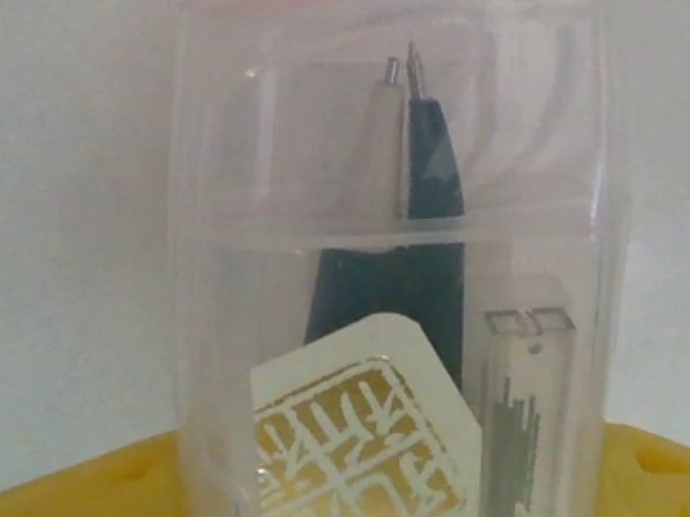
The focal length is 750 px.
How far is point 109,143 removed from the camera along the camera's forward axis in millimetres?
129

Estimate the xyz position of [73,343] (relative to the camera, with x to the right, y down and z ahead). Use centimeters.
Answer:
(-4.8, 1.5, 13.7)

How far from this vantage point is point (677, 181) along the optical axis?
150 millimetres

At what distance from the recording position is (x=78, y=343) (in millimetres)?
137

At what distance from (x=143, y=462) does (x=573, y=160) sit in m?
0.100

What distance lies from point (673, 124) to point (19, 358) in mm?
132

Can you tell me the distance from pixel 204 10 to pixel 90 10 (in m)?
0.018

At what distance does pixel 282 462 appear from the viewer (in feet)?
0.250

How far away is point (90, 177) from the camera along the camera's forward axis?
0.426 ft

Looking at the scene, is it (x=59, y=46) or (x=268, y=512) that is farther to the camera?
(x=59, y=46)

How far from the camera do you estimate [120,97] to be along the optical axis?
0.127 m

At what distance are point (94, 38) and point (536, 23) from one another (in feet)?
0.261

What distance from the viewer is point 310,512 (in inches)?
3.05

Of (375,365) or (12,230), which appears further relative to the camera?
(12,230)

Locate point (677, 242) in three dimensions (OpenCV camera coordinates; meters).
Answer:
(0.070, -0.003, 0.154)

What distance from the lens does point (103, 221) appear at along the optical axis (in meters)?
0.132

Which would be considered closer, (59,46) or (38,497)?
(38,497)
